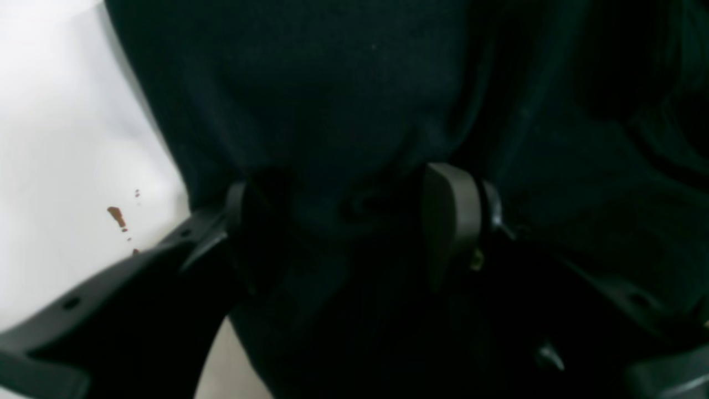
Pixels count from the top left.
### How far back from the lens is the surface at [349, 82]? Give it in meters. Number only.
0.104

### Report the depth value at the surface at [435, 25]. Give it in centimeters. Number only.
11.2

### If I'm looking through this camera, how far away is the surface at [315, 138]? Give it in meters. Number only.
0.104

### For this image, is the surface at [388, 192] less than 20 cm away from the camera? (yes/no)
Yes

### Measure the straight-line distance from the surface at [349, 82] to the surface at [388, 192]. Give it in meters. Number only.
0.040

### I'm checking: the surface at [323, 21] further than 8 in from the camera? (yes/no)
No

